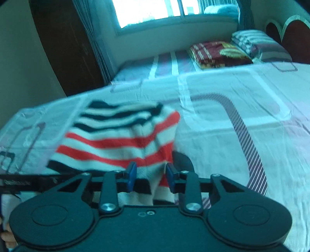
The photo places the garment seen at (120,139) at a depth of 218 mm.
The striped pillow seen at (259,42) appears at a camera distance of 828 mm.
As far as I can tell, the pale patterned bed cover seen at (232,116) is 247 mm from the camera.
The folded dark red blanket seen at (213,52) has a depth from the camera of 1030 mm.
